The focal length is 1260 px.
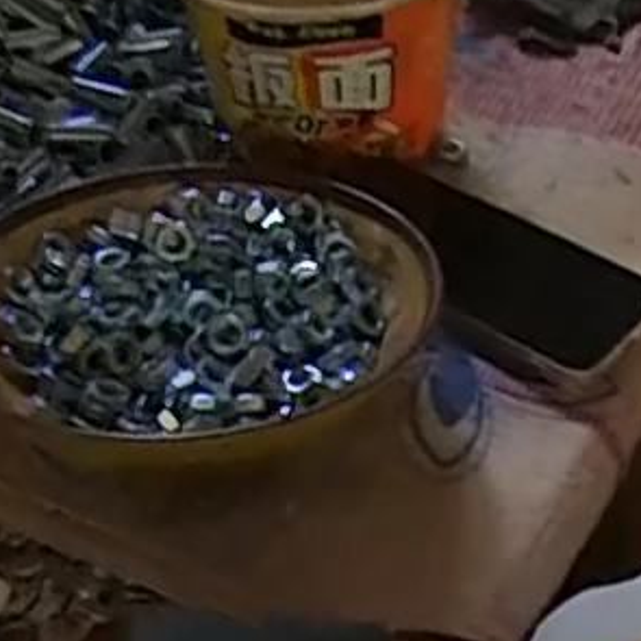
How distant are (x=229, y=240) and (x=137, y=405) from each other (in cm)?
8.3

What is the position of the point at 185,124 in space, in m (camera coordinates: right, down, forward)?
(-0.069, -0.100, 0.655)

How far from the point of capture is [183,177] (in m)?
0.559

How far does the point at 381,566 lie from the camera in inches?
17.66

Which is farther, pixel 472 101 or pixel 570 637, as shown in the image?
pixel 472 101

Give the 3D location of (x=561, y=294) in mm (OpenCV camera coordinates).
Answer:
(111, -12, 579)

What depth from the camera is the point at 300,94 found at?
587 mm

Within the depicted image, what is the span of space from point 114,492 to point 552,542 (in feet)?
0.546

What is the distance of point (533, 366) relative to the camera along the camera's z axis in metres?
0.516

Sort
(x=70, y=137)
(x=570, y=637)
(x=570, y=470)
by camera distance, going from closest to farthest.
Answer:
1. (x=570, y=637)
2. (x=570, y=470)
3. (x=70, y=137)

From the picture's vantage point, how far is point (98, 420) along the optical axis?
0.485m

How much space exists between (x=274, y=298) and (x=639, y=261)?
17.8 cm

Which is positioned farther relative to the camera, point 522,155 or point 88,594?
point 522,155

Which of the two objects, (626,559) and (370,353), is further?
(626,559)

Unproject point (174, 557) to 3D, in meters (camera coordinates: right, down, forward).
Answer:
(-0.053, 0.086, 0.455)

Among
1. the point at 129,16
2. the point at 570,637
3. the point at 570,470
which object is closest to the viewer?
the point at 570,637

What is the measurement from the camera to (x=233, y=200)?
0.544 meters

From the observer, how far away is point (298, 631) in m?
0.325

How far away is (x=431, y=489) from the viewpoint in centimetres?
47.7

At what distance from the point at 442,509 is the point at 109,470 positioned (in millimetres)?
127

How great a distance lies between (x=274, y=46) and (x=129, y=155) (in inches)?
4.35

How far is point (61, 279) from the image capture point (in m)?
0.523

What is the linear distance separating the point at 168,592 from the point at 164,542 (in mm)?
18
